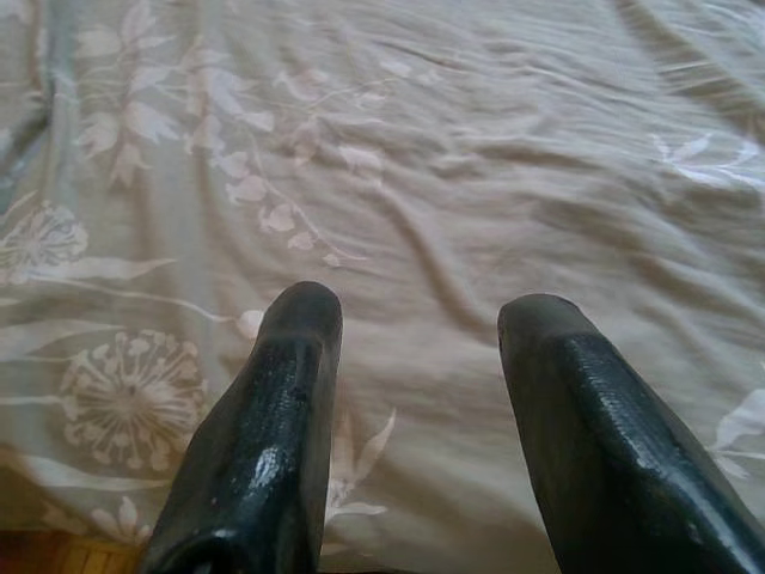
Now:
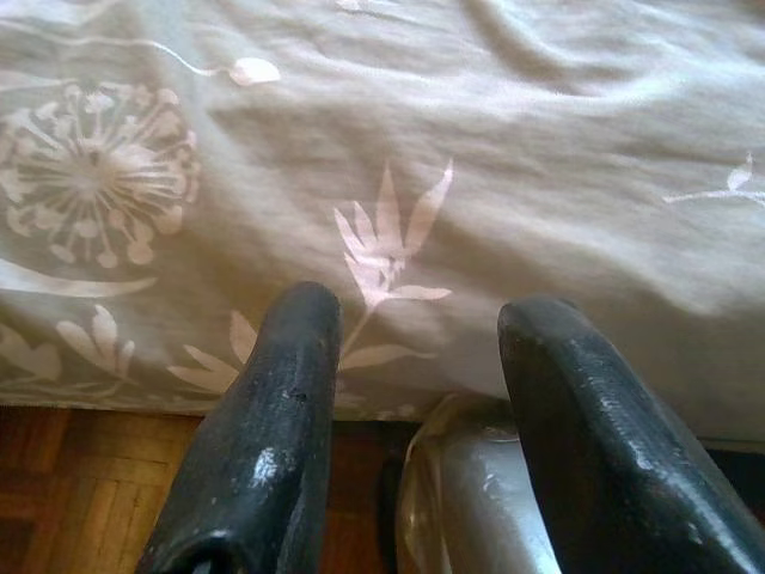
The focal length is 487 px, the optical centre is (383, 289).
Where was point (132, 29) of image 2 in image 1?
[167, 289]
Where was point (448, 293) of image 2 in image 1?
[385, 510]
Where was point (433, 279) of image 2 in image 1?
[374, 498]
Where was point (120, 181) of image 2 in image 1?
[149, 410]
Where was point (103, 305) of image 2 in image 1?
[128, 496]
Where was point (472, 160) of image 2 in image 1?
[410, 410]
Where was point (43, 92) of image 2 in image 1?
[99, 336]
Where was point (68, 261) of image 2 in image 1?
[105, 463]
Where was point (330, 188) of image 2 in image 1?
hidden
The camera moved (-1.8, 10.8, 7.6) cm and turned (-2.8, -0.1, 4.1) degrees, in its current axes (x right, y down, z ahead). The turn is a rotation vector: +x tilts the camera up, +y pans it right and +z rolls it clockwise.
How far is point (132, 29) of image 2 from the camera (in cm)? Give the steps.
Same point in image 1: (167, 289)
Lens distortion: small
Corrected for the turn = (167, 289) rotated by (2.8, 0.1, -4.1) degrees = (168, 281)
Shift in y = 281 − 29 = 252 px
Pixels from centre = 281 − 289 = -8 px
Depth = (focal length × move down − pixels from centre × move ahead) ÷ shift = (487 × 10.8 − (-8) × 7.6) ÷ 252 = (5259.6 − (-60.8)) ÷ 252 = 5320.4 ÷ 252 = 21.1 cm
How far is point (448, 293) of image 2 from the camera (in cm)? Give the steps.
Same point in image 1: (385, 510)
Lens distortion: small
Corrected for the turn = (385, 510) rotated by (2.8, 0.1, -4.1) degrees = (400, 481)
Shift in y = 481 − 293 = 188 px
Pixels from centre = 481 − 289 = 192 px
Depth = (focal length × move down − pixels from centre × move ahead) ÷ shift = (487 × 10.8 − 192 × 7.6) ÷ 188 = (5259.6 − 1459.2) ÷ 188 = 3800.4 ÷ 188 = 20.2 cm
